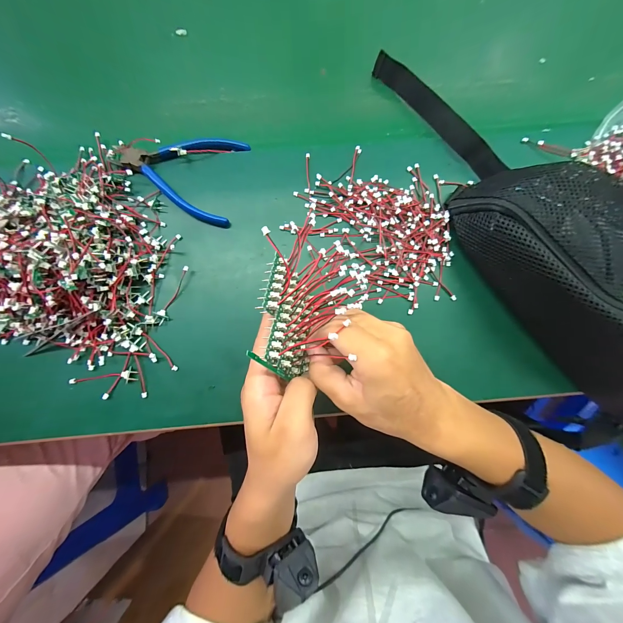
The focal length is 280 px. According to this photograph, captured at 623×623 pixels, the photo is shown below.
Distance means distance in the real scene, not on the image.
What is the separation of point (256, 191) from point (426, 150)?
202mm

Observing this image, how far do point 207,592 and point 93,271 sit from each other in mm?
320

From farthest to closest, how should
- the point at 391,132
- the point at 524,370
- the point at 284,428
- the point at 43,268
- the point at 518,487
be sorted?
the point at 391,132 > the point at 524,370 > the point at 43,268 > the point at 518,487 > the point at 284,428

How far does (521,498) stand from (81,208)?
1.511ft

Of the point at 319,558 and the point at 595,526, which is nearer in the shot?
the point at 595,526

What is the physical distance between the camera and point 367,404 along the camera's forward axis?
0.20 m

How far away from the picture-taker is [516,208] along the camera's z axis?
0.24 m

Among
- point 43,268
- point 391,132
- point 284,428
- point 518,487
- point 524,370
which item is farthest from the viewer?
point 391,132

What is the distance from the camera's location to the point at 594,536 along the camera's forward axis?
22.0 cm

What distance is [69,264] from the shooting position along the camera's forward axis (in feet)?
0.81

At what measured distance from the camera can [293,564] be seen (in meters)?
0.21

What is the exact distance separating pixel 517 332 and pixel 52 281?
0.45 m

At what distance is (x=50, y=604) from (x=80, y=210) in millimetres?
1359

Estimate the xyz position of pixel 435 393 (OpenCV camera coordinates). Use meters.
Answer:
(0.091, 0.060, 0.204)

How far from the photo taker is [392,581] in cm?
26.9

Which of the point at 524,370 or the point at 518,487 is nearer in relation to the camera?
the point at 518,487

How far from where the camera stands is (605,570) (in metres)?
0.21

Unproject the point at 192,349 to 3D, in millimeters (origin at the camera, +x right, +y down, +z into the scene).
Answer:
(-125, 40, 293)

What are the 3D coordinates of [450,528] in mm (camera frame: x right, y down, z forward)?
(180, 280, 360)

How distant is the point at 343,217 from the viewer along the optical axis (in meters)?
0.30

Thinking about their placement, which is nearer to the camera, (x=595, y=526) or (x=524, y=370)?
(x=595, y=526)

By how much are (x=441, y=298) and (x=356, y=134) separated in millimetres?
216

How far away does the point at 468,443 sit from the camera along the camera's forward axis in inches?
8.17
